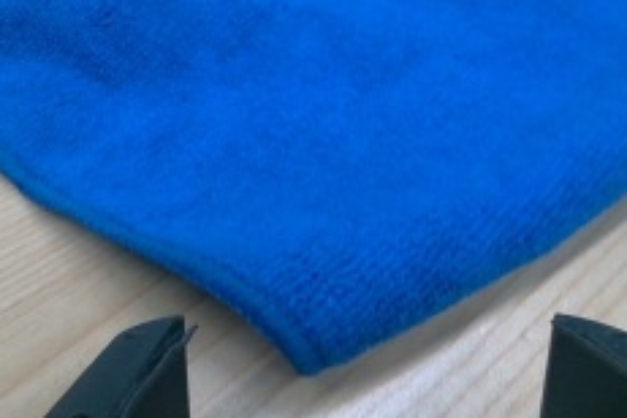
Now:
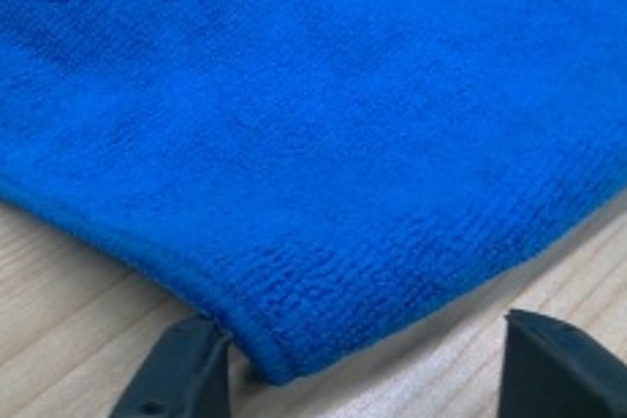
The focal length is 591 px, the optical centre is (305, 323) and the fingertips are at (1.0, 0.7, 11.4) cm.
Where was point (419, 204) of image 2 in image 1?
[436, 206]
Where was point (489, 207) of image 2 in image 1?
[503, 207]
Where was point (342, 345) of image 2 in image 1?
[366, 338]
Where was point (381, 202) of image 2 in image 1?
[400, 204]
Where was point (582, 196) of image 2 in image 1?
[591, 198]
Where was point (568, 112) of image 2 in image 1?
[579, 118]
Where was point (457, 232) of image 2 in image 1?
[472, 231]
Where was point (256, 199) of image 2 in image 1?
[285, 205]
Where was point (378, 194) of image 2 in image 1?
[398, 196]
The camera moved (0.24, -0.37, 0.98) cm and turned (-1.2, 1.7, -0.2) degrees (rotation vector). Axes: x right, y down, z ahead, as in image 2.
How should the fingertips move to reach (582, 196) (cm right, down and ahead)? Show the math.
Match in image 1: (591, 198)
Lens distortion: small, but there's too little parallax to triangulate reliably
Estimated depth ≈ 13.4 cm
Right of the camera = (x − centre x) × depth ÷ focal length = (582 − 305) × 13.4 ÷ 591 = 6.3 cm
Down from the camera = (y − centre y) × depth ÷ focal length = (196 − 323) × 13.4 ÷ 591 = -2.9 cm
From the fingertips = (right, down, depth) − fingertips = (6.3, -2.9, 13.4) − (1.0, 0.7, 11.4) = (5.3, -3.6, 2.0) cm
Would closing now pinch that exact spot? no
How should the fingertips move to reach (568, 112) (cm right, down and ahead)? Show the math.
Match in image 1: (579, 118)
Lens distortion: small
With the camera's turn undone = (579, 118) rotated by (1.2, -1.7, 0.2) degrees = (561, 108)
Disparity in x = 561 − 568 = -7 px, too small to triangulate
Estimated depth ≈ 14.7 cm
Right of the camera = (x − centre x) × depth ÷ focal length = (568 − 305) × 14.7 ÷ 591 = 6.5 cm
Down from the camera = (y − centre y) × depth ÷ focal length = (112 − 323) × 14.7 ÷ 591 = -5.2 cm
From the fingertips = (right, down, depth) − fingertips = (6.5, -5.2, 14.7) − (1.0, 0.7, 11.4) = (5.5, -5.9, 3.3) cm
Would closing now pinch that exact spot? no
